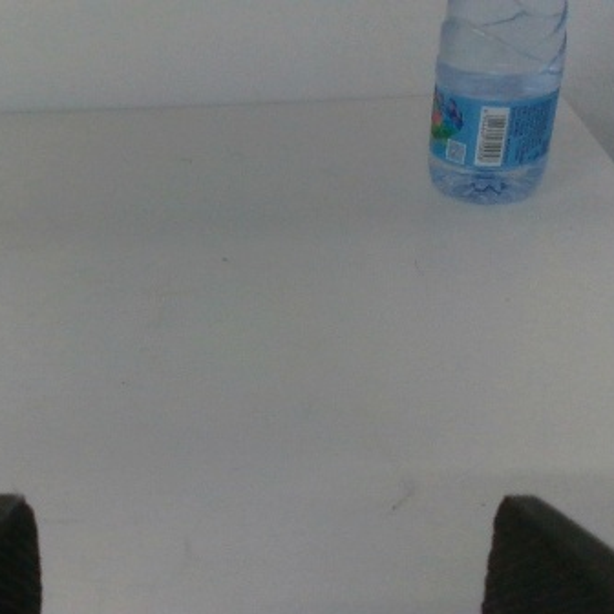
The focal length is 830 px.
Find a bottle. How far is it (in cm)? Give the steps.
Location: (503, 35)
Endpoints: (436, 93), (556, 105)
Apparent size = √((556 − 436)² + (105 − 93)²) = 121 px
True size ≈ 6.3 cm
Distance from the camera = focal length × true size ÷ apparent size = 830 × 6.3 ÷ 121 = 43.2 cm
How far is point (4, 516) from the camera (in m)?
0.104
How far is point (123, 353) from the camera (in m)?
0.379
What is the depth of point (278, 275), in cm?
42.6
